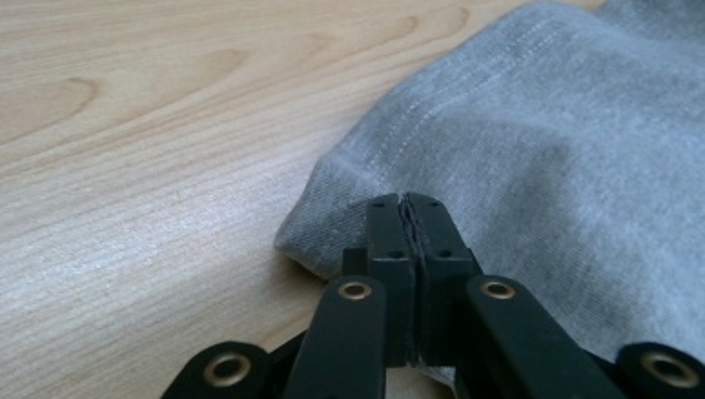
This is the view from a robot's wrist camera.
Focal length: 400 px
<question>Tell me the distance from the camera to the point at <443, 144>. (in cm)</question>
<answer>12.5</answer>
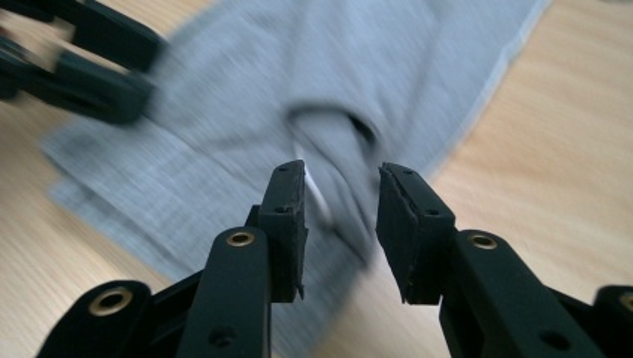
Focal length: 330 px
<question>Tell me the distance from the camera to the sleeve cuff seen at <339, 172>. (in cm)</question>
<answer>16.8</answer>
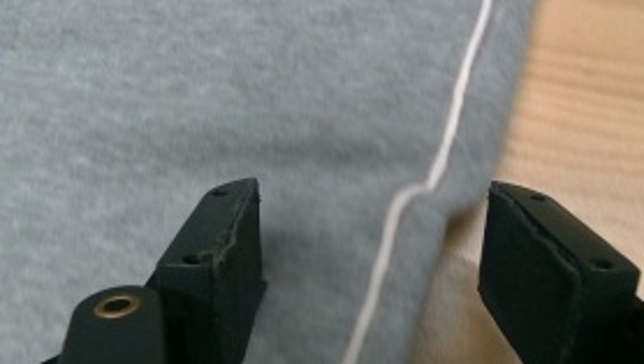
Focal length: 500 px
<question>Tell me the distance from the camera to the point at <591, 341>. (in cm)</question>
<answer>7.0</answer>
